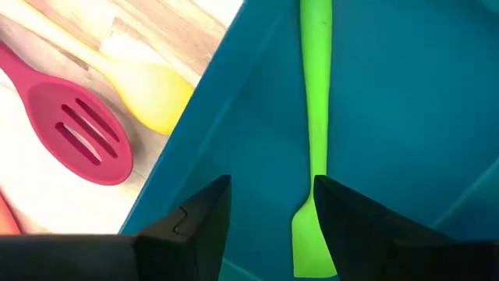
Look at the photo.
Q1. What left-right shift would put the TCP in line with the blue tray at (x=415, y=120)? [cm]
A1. 9.2 to the right

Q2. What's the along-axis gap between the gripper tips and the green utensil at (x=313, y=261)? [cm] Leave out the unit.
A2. 4.4

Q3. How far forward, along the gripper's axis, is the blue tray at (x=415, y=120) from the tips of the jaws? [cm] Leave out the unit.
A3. 5.5

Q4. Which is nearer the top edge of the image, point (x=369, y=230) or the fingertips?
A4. the fingertips

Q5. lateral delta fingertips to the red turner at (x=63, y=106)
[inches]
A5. 5.4 to the left

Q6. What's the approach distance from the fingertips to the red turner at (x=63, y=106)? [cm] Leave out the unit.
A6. 7.0

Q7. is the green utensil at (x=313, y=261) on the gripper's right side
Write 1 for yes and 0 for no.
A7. 1

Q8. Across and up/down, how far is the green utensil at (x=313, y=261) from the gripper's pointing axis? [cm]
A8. 3.5 to the right / 8.9 down

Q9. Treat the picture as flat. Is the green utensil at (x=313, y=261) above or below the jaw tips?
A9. below

